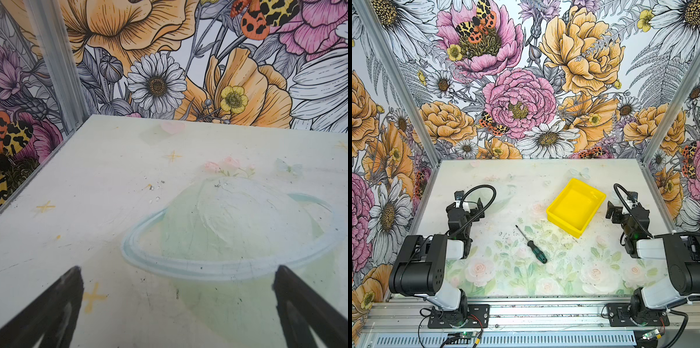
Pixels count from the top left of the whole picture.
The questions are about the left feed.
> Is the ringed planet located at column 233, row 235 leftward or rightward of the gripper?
right
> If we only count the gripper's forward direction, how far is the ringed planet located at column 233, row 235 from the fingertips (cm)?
11.8 cm
